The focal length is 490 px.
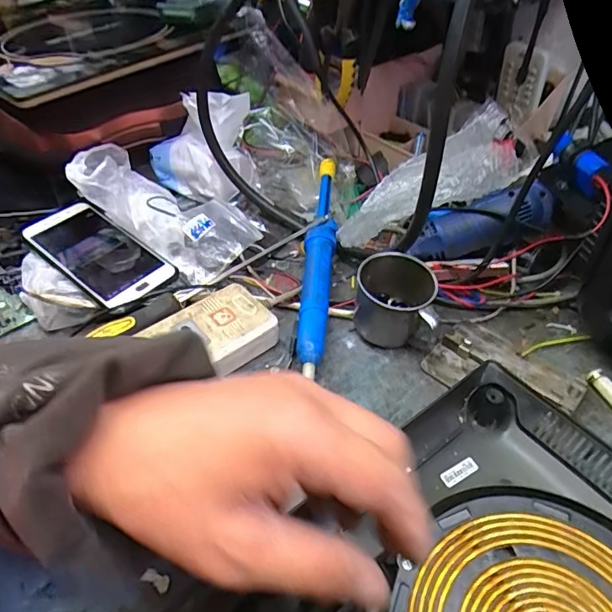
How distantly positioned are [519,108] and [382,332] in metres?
0.368

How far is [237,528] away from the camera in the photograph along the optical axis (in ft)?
0.576

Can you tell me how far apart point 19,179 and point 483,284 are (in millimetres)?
524

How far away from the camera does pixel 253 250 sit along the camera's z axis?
515 mm

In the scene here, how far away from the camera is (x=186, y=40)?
49.0 centimetres

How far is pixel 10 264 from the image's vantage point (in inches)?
19.77

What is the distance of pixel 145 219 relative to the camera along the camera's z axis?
0.520 m

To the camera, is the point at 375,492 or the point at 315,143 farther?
the point at 315,143

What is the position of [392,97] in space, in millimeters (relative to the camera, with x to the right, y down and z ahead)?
(117, -284, 661)

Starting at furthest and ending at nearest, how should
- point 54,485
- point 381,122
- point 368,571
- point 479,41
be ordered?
point 381,122, point 479,41, point 368,571, point 54,485

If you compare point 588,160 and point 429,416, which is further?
point 588,160

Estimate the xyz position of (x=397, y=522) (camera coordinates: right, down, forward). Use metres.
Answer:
(0.036, 0.085, 0.191)

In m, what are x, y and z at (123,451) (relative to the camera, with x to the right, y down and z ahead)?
(-0.069, 0.056, 0.185)

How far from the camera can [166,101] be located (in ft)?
1.710

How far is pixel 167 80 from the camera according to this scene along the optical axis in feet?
1.620

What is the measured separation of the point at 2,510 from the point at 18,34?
21.40 inches

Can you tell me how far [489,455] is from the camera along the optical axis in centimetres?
36.9

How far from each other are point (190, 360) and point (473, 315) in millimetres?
339

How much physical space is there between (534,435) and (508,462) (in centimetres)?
2.9

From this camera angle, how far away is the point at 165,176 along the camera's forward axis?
0.607m

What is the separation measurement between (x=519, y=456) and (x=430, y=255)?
0.696 feet

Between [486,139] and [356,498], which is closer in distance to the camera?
[356,498]

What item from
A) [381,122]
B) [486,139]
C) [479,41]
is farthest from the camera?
[381,122]
